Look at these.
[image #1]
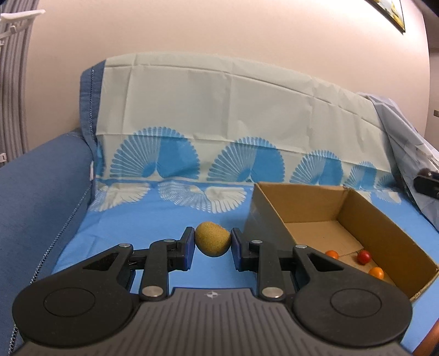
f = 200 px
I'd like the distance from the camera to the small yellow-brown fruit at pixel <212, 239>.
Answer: roughly 13.2 cm
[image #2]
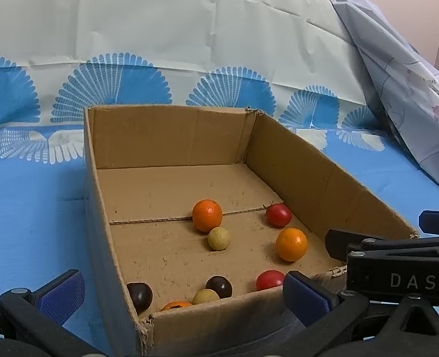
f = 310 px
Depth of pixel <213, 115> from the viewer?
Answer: roughly 48.2 cm
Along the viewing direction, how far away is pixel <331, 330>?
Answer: roughly 7.2 cm
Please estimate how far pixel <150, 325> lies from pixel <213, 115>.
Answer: roughly 38.7 cm
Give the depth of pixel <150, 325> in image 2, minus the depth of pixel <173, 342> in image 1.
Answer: 9.9 cm
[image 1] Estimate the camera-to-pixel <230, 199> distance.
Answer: roughly 58.2 cm
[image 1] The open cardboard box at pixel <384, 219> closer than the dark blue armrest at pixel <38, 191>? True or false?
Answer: false
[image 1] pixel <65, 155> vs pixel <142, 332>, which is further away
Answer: pixel <65, 155>
